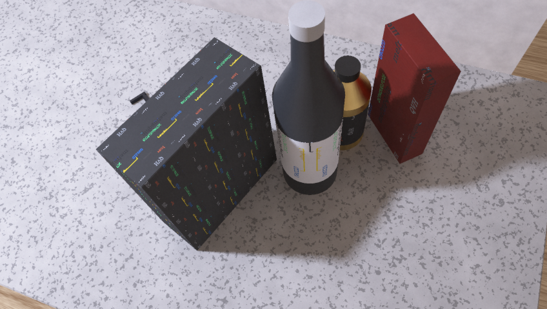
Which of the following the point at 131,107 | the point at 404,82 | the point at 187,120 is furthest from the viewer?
the point at 131,107

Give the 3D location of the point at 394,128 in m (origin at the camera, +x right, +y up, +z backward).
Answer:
(0.159, 0.034, -0.595)

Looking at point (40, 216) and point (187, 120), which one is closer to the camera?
point (187, 120)

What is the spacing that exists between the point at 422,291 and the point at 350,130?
0.720 ft

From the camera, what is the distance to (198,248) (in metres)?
0.595

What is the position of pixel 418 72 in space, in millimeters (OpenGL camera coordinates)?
(152, 86, -474)

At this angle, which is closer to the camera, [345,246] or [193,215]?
[193,215]

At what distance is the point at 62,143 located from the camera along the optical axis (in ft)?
2.259

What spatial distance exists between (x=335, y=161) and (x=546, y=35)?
1352 mm

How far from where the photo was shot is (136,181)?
1.335 feet

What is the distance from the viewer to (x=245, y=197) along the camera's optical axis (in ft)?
2.047

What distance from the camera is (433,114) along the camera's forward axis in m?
0.529

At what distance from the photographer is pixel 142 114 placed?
439 mm

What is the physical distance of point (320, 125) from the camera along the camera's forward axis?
45.6 cm

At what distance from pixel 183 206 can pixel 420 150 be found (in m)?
0.328

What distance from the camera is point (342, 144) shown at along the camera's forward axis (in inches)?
24.78

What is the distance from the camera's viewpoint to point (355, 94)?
1.781ft

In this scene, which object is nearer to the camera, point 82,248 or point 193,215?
point 193,215

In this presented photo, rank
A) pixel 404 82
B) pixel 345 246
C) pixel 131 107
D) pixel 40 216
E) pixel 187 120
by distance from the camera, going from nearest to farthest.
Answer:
pixel 187 120
pixel 404 82
pixel 345 246
pixel 40 216
pixel 131 107

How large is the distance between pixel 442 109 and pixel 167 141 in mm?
316

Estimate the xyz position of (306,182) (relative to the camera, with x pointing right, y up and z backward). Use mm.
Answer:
(43, -36, -581)

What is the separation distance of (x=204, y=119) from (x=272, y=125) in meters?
0.251

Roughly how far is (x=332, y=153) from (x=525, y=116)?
318mm
